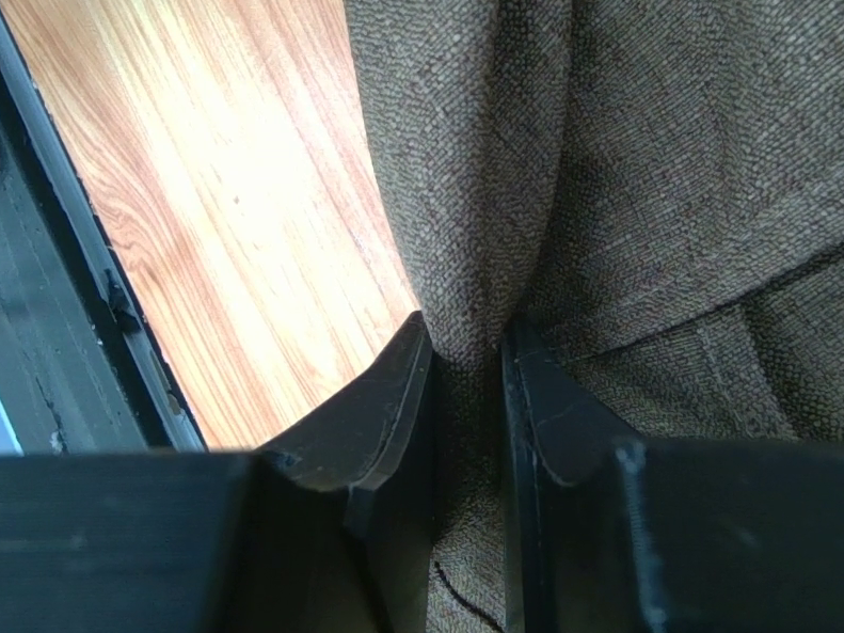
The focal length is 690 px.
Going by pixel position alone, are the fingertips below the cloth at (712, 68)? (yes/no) yes
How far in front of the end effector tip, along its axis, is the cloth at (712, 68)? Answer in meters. approximately 0.015m
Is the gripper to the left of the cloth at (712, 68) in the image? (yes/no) yes
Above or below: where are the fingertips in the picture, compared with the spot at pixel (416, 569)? above
